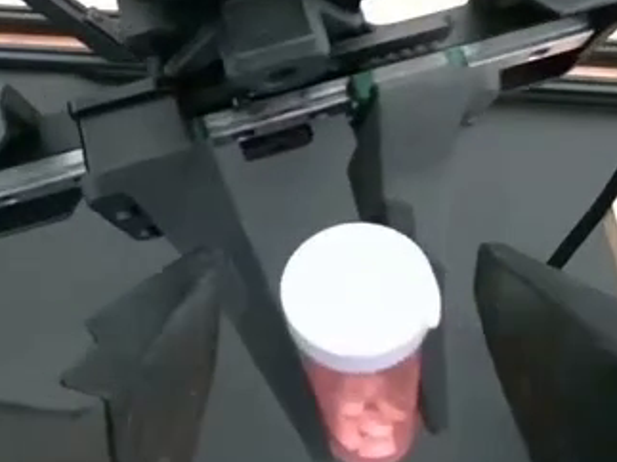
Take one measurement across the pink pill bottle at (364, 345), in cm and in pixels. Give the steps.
True size ≈ 2.4 cm
Edges: (306, 366), (440, 319)
Size in pixels = √((440 - 306)² + (366 - 319)²) = 142 px
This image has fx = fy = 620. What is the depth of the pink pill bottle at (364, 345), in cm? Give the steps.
Depth = focal length · true size / size in pixels = 620 · 2.4 / 142 = 10.5 cm
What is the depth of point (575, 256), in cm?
44.7
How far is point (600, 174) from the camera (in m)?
0.50
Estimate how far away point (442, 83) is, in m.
0.14
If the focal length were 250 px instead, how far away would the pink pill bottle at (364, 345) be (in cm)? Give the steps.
Depth = focal length · true size / size in pixels = 250 · 2.4 / 142 = 4.2 cm
